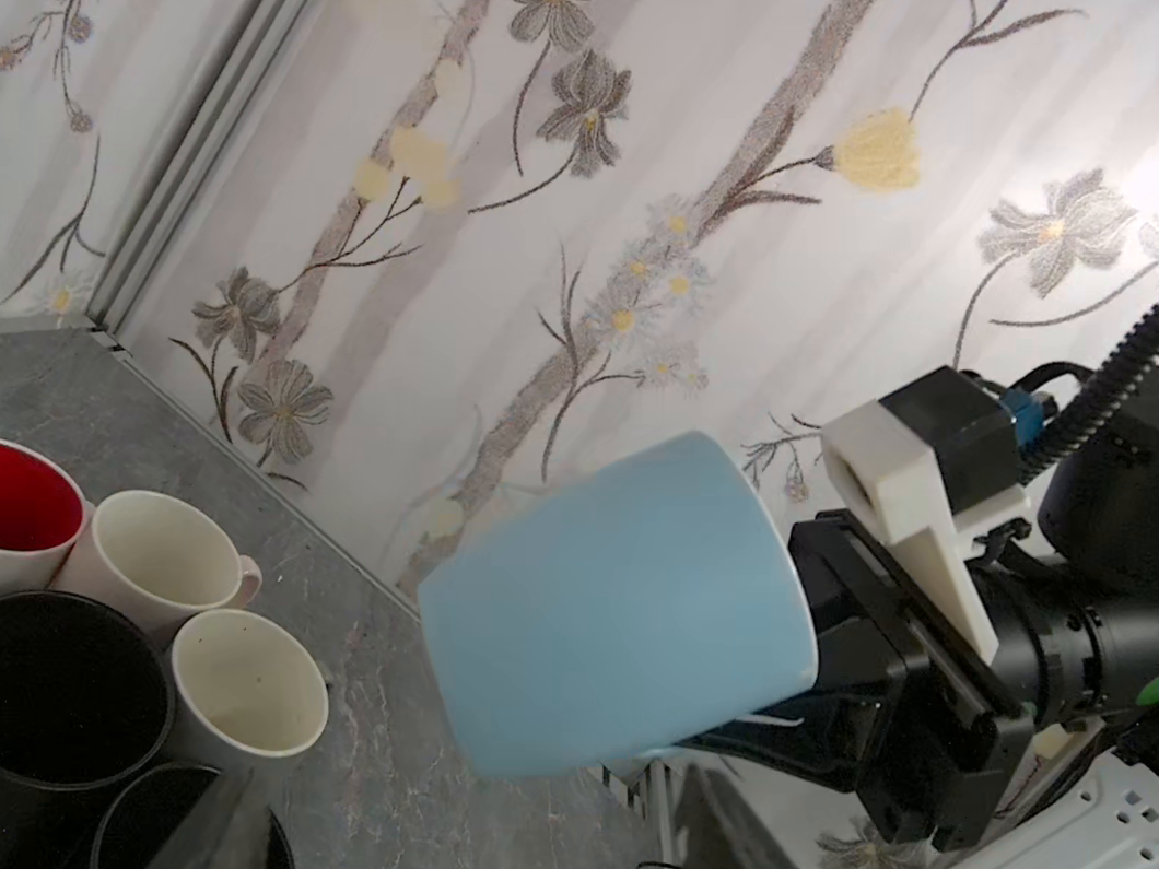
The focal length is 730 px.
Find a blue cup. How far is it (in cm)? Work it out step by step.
Location: (620, 621)
Edge pixels: (439, 684), (784, 546)
Apparent size = sqrt((784 - 439)^2 + (684 - 546)^2) = 372 px
Actual size: about 10.5 cm
Distance = focal length * actual size / apparent size = 730 * 10.5 / 372 = 20.6 cm
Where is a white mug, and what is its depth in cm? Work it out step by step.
Location: (153, 562)
Edge pixels: (87, 529), (242, 606)
Apparent size = sqrt((242 - 87)^2 + (606 - 529)^2) = 173 px
Actual size: about 8.5 cm
Distance = focal length * actual size / apparent size = 730 * 8.5 / 173 = 35.9 cm
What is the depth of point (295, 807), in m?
0.43
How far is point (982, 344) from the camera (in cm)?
67.0
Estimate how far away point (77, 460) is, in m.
0.55
